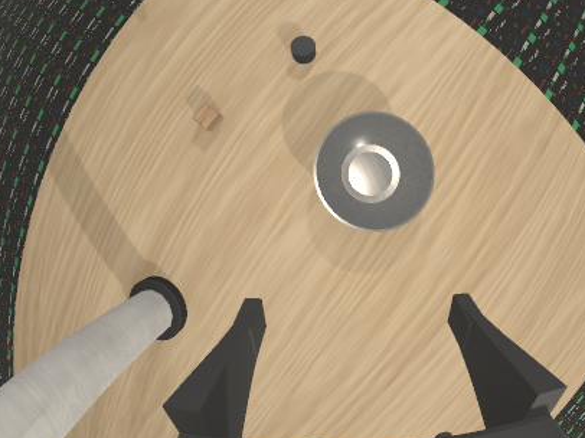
Q1. Would you say the cube @ (x=208, y=117) lies more than 18 inches from where the camera is? Yes or no?
A1. no

Q2. is the cap @ (x=303, y=49) nearer to camera compared to the spot at pixel (x=75, y=209)
Yes or no?
A2. yes

Q3. How far back from the lens is the bowl @ (x=373, y=172) (inches)?
A3. ~13.6 inches

Q4. depth from camera for the spot at pixel (x=525, y=311)
(Unit: inches)
A4. ~13.2 inches

Q5. Let me know whether the spot at pixel (x=61, y=84) is farther from the camera than 30 inches. Yes or no?
A5. yes

